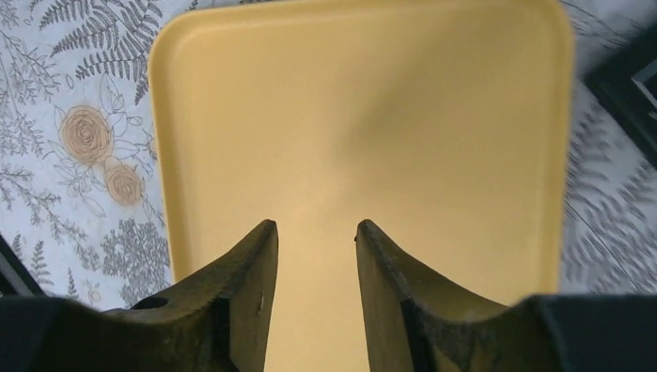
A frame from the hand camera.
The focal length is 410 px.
camera range to the spot at pixel (397,36): 21.0 centimeters.
the spot at pixel (504,204) depth value: 21.9 centimeters.
the spot at pixel (504,204) ↔ the spot at pixel (397,36) distance: 10.5 centimeters.
the spot at pixel (283,184) range from camera: 24.1 centimeters.
the spot at pixel (211,255) z distance from camera: 26.1 centimeters.
the spot at pixel (127,259) depth estimate: 27.7 centimeters.
